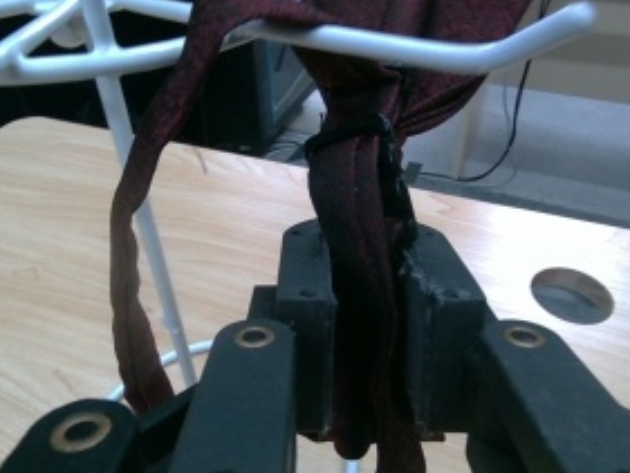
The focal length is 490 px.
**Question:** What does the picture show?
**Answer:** A black gripper holds a strip of dark red fabric beside a white wire frame, above a light wood table with a round hole.

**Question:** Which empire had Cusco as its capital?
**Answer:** The Inca Empire

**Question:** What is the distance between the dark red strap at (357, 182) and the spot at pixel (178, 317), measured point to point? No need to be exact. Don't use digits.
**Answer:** One hundred seventeen millimetres

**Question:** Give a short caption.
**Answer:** Robot gripper holding dark red fabric

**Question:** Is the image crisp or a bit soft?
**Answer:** A bit soft and grainy

